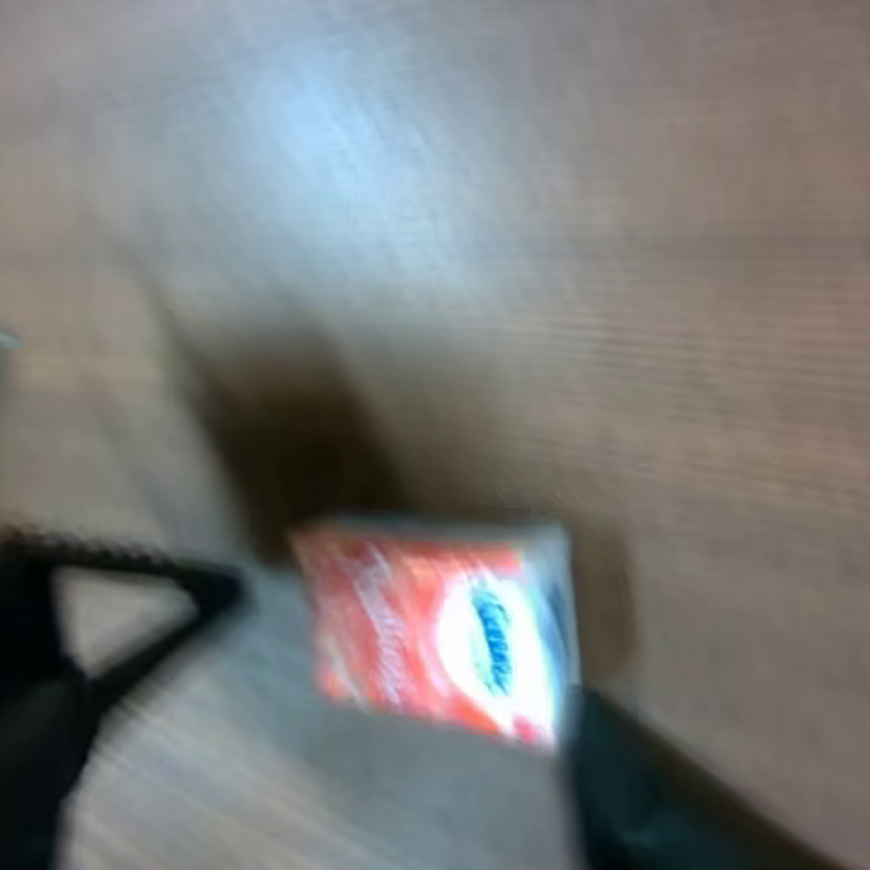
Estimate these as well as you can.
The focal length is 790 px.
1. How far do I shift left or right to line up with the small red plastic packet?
0.031m to the right
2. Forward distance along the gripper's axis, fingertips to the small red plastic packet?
approx. 0.090m
